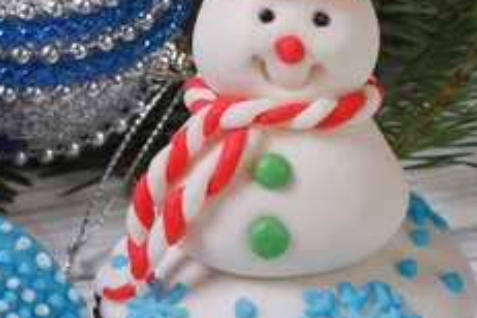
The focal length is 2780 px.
is the snowman figure closer than 1000 mm to the camera
Reply YES or NO.
YES
is pixel (85, 304) closer than 970 mm to the camera
Reply YES or NO.
YES
is the snowman cupcake at (288, 246) closer than 310 mm to the camera
Reply YES or NO.
NO
is the hanging string closer than 300 mm to the camera
Reply YES or NO.
NO
is pixel (124, 302) closer than 950 mm to the camera
Reply YES or NO.
YES
is pixel (120, 316) closer than 400 mm to the camera
Reply YES or NO.
NO
